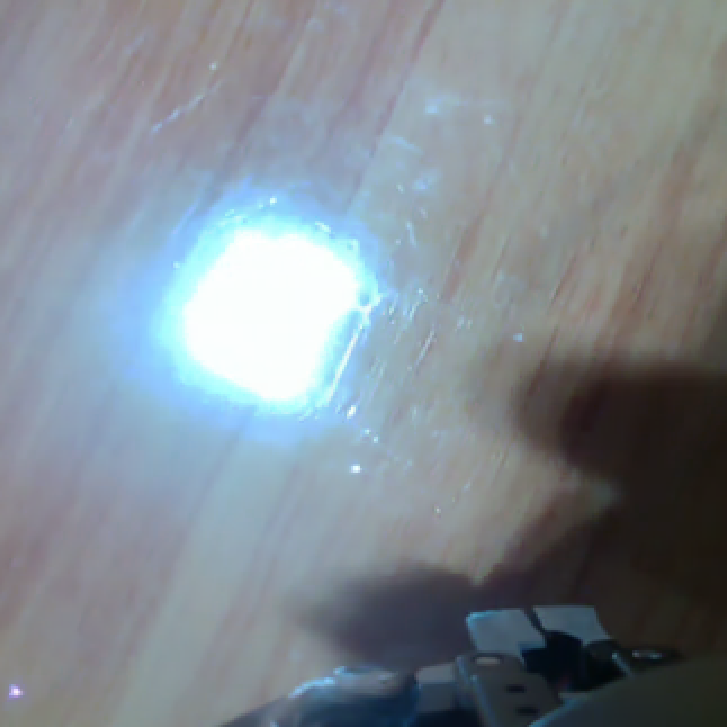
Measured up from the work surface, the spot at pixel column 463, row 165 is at 0.0 centimeters.
